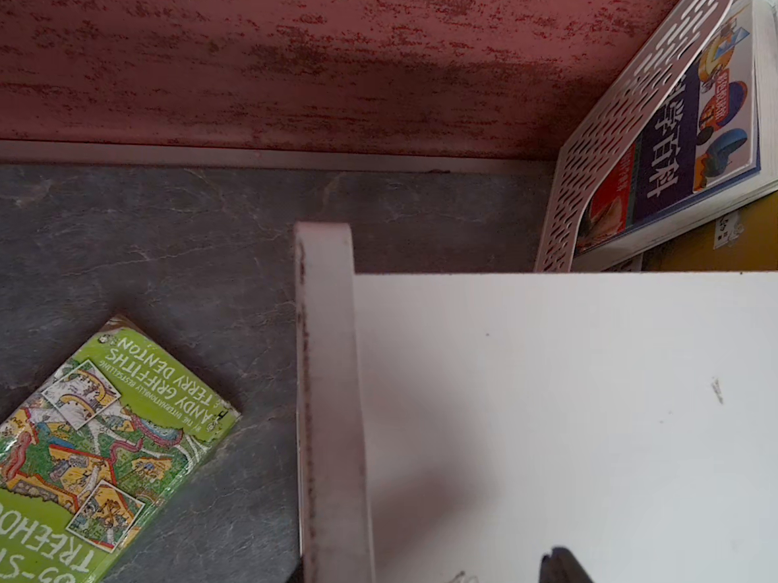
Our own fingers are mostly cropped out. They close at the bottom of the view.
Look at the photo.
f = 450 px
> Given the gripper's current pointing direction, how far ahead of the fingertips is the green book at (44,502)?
18.1 centimeters
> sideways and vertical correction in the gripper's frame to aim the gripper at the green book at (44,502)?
left: 29.9 centimeters, down: 18.0 centimeters
